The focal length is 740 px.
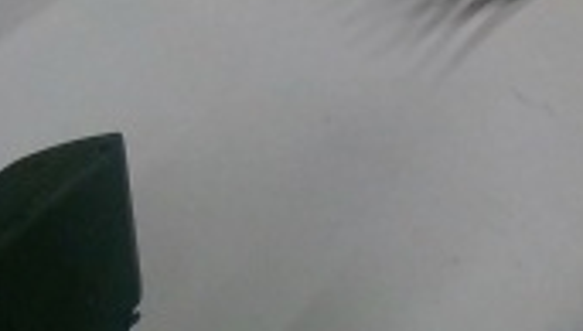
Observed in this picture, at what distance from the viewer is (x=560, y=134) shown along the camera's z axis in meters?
0.150

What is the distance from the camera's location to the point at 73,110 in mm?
158

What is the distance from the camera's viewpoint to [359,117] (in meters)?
0.155

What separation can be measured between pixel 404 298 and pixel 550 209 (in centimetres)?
3.5

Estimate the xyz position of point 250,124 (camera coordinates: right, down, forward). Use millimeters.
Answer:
(-8, -9, 155)

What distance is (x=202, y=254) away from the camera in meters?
0.140

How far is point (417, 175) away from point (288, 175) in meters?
0.025

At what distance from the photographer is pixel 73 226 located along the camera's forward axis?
0.078 m

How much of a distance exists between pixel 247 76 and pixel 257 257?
4.2 cm

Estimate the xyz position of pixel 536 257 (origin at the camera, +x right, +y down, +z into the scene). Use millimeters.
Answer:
(46, 18, 136)

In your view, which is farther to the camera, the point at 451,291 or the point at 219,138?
the point at 219,138

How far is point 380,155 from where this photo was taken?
0.149 metres

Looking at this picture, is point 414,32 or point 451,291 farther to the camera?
point 414,32

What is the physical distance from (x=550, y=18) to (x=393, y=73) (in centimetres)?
4.3

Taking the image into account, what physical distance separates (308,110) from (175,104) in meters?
0.027

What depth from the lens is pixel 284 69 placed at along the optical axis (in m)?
0.162

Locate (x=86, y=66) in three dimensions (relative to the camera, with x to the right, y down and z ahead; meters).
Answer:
(-0.042, -0.021, 0.164)

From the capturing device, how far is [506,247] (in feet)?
0.450

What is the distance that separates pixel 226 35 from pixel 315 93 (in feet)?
0.083

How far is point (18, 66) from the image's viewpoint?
0.541 ft
